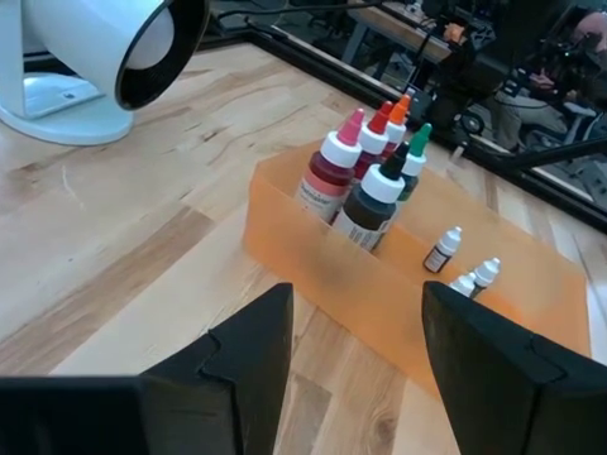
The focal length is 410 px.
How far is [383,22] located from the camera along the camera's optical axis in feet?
7.02

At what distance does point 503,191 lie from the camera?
0.67 m

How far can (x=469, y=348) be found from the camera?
0.246 feet

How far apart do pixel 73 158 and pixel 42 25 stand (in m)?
0.10

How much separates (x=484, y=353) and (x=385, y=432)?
21.1 centimetres

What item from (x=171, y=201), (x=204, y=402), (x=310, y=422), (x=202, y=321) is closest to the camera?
(x=204, y=402)

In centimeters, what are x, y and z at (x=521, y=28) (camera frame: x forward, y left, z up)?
(57.9, -31.8, 29.1)

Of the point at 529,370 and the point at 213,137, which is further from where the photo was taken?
the point at 213,137

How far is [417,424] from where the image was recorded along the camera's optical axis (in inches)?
10.44

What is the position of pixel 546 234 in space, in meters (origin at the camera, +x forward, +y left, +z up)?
(0.592, -0.365, -0.010)

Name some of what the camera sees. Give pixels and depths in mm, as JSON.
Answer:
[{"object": "tray", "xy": [297, 228], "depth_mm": 291}]

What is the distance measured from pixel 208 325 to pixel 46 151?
0.659 feet

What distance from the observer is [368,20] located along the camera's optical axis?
217.8cm

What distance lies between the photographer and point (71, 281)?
0.25 m

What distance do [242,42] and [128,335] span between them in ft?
2.16

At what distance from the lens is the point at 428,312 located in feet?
0.32

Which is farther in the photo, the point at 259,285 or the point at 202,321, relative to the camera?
the point at 259,285

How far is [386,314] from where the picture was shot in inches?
10.92
